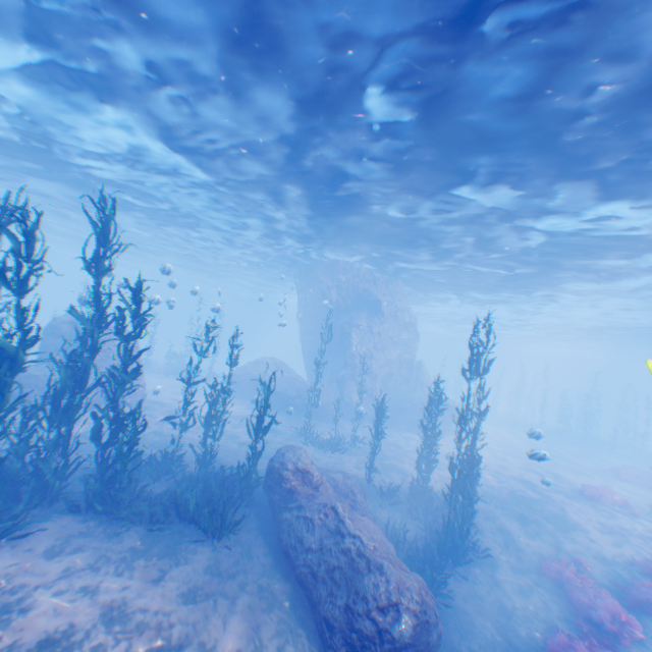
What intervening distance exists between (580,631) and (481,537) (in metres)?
3.82

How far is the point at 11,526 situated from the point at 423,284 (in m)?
29.1

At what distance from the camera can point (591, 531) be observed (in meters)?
13.8

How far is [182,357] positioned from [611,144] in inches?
1464

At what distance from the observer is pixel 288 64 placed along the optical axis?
8.79 meters

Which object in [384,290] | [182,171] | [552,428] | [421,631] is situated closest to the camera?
[421,631]

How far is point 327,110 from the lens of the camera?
403 inches

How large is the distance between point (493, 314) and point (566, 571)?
3052cm

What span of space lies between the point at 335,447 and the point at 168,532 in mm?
10740

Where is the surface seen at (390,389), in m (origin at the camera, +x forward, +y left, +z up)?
(28.91, -5.74, -5.65)

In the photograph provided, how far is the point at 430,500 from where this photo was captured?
1356 centimetres

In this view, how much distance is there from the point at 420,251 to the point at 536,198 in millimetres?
8736

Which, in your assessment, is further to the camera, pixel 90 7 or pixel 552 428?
pixel 552 428

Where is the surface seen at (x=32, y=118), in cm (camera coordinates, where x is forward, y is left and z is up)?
(1393, 1256, 886)

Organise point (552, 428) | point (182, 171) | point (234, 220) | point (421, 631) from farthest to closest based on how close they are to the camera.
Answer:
point (552, 428), point (234, 220), point (182, 171), point (421, 631)

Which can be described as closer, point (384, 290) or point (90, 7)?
point (90, 7)

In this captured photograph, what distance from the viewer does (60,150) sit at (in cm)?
1641

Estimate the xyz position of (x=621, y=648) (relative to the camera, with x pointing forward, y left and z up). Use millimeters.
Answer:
(9086, -8248, -8987)

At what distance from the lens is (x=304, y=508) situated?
9.48 m

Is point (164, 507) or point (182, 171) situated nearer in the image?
point (164, 507)

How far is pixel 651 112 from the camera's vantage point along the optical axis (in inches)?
323

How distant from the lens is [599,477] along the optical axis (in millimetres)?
22703

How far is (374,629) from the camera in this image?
6.77 metres
